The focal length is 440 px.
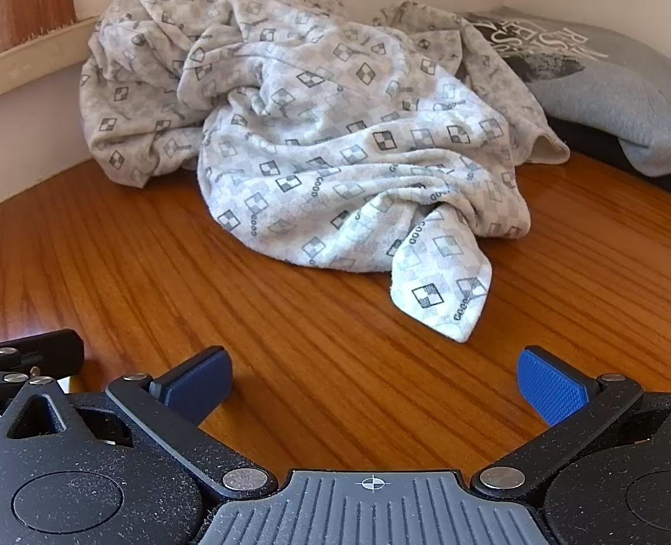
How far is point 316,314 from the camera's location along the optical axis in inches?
7.88

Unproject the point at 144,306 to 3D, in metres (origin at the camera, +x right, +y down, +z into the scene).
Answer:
(-0.096, 0.018, 0.205)

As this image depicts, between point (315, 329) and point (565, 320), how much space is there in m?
0.120

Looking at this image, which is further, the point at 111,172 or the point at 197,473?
the point at 111,172

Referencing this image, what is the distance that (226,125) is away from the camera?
235 millimetres

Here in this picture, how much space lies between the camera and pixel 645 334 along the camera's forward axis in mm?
178

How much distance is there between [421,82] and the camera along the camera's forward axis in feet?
0.715

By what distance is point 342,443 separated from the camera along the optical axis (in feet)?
0.493

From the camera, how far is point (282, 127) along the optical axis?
8.99 inches

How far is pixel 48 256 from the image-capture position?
23.9 cm

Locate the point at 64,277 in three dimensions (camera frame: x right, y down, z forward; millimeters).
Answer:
(-162, 5, 223)

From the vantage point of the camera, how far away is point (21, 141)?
0.946 feet

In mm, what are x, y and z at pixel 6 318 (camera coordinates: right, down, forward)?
(-191, 28, 198)

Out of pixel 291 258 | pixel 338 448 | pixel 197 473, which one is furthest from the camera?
pixel 291 258

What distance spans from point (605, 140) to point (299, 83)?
10.29 inches

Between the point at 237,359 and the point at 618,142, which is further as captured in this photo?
the point at 618,142

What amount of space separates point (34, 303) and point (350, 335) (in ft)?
0.594

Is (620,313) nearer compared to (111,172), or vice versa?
(620,313)

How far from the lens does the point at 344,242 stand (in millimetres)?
209

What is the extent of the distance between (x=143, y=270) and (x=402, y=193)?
145 millimetres

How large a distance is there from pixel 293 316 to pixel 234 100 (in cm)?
13.2

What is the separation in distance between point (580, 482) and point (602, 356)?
148 millimetres

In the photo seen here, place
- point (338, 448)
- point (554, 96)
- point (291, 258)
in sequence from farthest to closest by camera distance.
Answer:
1. point (554, 96)
2. point (291, 258)
3. point (338, 448)
